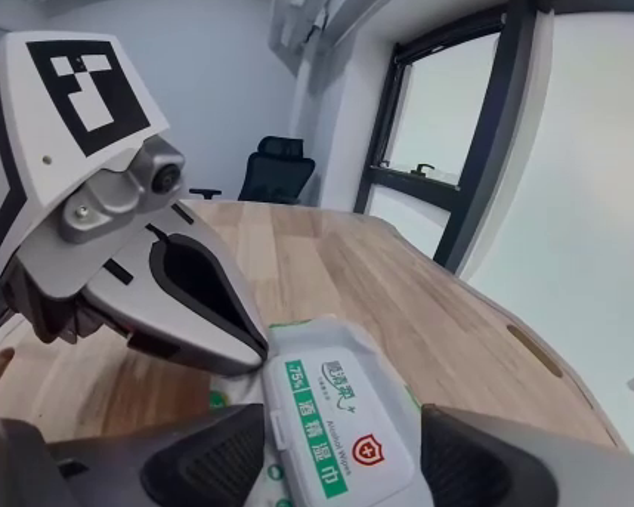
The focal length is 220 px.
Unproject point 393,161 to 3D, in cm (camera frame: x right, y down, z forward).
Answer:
(47.8, -60.2, 138.0)

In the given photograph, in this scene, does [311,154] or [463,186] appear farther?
[311,154]

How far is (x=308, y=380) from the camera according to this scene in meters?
0.117

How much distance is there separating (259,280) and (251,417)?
233mm

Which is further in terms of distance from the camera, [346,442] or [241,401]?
[241,401]

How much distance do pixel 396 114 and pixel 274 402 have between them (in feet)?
5.400

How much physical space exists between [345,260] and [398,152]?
1226mm

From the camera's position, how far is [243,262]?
1.119ft

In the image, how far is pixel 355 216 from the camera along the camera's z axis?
0.776 metres

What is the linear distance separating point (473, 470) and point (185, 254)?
168 mm

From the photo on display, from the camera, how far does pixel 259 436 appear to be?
73mm

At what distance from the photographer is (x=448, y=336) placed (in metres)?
0.240

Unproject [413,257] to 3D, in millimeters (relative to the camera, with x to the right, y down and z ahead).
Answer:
(221, 5, 492)

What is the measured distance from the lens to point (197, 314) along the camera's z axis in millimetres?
107

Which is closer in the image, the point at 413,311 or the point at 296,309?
the point at 296,309

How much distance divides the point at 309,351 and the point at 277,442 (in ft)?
0.207

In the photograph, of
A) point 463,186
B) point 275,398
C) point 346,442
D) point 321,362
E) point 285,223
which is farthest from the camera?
point 463,186

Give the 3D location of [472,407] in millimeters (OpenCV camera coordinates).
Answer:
(142, 136, 144)

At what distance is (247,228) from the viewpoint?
487 mm

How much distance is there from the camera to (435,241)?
36.42 inches

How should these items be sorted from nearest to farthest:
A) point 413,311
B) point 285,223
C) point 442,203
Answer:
point 413,311 → point 285,223 → point 442,203

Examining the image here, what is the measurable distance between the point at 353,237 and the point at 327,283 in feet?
0.825

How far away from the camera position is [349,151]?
1.461 meters
